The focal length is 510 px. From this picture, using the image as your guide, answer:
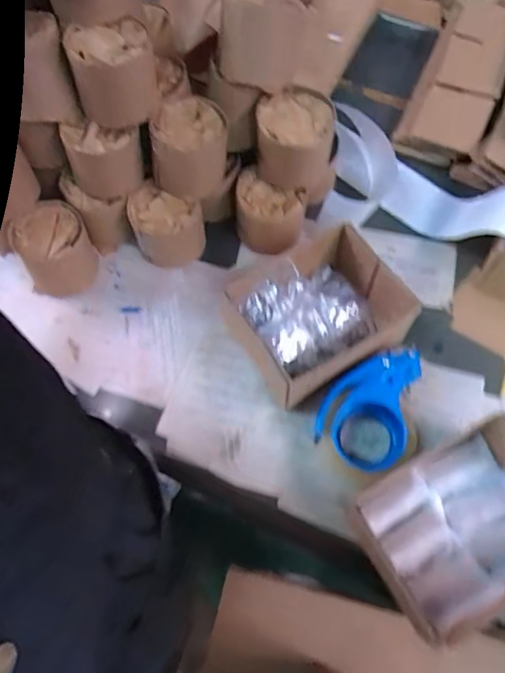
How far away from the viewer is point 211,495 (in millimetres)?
1096

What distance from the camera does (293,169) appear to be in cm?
63.3

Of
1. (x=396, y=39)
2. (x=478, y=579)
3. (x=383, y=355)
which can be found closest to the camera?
(x=478, y=579)

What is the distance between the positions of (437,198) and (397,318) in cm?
23.9

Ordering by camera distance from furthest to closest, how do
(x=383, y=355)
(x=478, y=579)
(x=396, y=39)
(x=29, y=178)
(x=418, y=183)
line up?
(x=396, y=39), (x=418, y=183), (x=29, y=178), (x=383, y=355), (x=478, y=579)

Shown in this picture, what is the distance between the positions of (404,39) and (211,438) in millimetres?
754

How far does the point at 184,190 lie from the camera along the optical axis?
66.2cm

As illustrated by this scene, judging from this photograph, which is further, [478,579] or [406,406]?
[406,406]

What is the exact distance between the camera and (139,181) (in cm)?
66.6

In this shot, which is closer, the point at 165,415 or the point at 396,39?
the point at 165,415

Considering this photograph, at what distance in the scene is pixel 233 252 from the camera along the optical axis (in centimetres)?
75.5

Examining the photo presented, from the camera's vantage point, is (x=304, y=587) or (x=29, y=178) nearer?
(x=29, y=178)

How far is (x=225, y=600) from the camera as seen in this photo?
754 millimetres

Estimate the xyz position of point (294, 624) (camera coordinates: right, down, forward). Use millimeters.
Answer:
(60, 409, 730)

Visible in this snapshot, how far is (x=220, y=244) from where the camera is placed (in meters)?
0.756

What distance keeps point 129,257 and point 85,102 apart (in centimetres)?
20.8

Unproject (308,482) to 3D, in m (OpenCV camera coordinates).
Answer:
(0.063, 0.162, 0.570)

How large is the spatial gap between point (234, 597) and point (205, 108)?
2.215ft

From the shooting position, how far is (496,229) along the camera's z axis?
62.4 cm

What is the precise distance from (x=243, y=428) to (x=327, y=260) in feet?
0.804

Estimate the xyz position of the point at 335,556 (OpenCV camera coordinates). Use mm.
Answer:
(158, 418, 977)

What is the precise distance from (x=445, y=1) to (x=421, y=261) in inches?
38.29

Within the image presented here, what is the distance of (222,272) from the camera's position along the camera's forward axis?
69.4 cm
